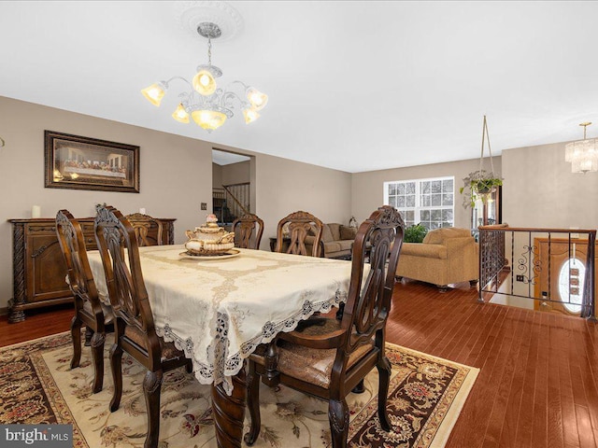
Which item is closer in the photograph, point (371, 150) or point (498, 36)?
point (498, 36)

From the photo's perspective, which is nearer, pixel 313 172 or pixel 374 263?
pixel 374 263

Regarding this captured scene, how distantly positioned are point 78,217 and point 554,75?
17.8 feet

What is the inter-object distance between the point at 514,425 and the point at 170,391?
189 cm

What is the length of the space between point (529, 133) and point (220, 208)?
6.55m

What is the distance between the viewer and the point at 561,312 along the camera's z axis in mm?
4750

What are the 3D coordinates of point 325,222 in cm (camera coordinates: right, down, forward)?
(69, -4, 757)

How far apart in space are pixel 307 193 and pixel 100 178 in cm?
426

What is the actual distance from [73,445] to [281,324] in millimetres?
1155

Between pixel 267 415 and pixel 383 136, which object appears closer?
pixel 267 415

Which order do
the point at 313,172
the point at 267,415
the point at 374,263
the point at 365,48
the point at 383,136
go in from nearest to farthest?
the point at 374,263
the point at 267,415
the point at 365,48
the point at 383,136
the point at 313,172

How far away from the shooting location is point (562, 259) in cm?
516

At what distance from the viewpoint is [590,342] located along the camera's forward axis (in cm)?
242

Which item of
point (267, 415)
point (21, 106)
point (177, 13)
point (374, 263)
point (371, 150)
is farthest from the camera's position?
point (371, 150)

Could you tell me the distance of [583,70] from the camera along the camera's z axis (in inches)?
105

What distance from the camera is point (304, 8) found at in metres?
1.86

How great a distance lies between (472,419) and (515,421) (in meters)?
0.21

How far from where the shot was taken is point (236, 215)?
785cm

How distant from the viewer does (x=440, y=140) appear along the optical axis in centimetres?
501

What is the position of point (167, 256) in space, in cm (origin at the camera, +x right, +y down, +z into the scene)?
(-93, 23, 207)

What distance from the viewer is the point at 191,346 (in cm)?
110

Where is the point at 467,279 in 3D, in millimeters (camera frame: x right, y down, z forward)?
(2514, 829, 4352)

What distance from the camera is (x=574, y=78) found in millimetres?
2826
